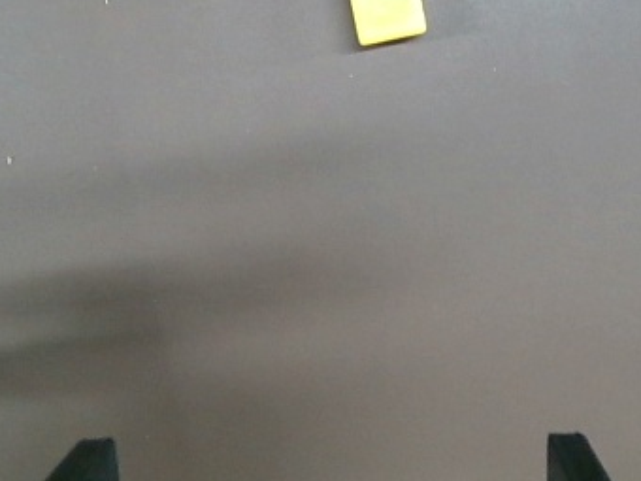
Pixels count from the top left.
(1) what's the forward distance to the block seen at (387,8) from the fingertips along the tool axis
[A] 38 centimetres [B] 26 centimetres
Solution: [A] 38 centimetres
(2) For the tool to point directly at the block seen at (387,8), does it move up or down in the camera picture?
[A] up [B] down
Solution: [A] up
(3) In this picture, the block seen at (387,8) is left of the gripper or right?
[A] left [B] right
Solution: [B] right
